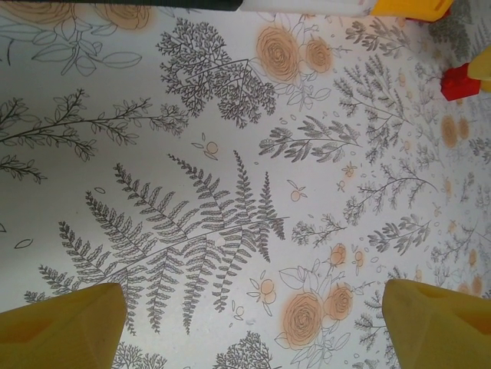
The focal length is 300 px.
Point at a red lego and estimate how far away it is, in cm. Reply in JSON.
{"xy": [457, 86], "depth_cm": 34.0}
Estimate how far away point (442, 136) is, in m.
0.35
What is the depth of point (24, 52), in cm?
13.6
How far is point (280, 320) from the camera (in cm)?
20.8
